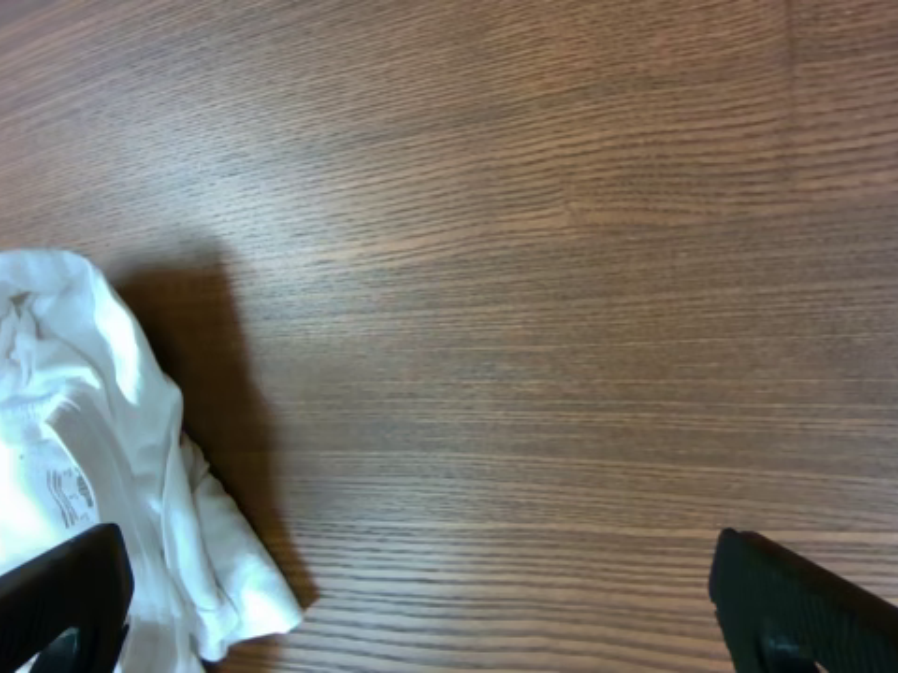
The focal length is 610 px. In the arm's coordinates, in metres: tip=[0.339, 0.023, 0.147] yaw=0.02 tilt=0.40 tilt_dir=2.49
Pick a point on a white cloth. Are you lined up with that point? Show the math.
White cloth: at (38, 447)
Spot straight below the gripper: (559, 353)
Gap right in the image ≈ -0.204 m
Gap up in the image ≈ -0.041 m
Image right, in the arm's axes = (cos(yaw), sin(yaw)) = (cos(0.02), sin(0.02)) = (1.000, 0.020)
Image up, in the arm's axes = (-sin(yaw), cos(yaw)) = (-0.020, 1.000)
Move = gap right × image right + gap up × image up = -0.204 × (1.000, 0.020) + (-0.041) × (-0.020, 1.000) = (-0.203, -0.045) m
New position = tip + move = (0.339, 0.023) + (-0.203, -0.045) = (0.136, -0.022) m
Distance to move = √((-0.203)² + (-0.045)²) = 0.208 m
Lined up (within 0.02 m)? 0.208 ≥ 0.02, so no
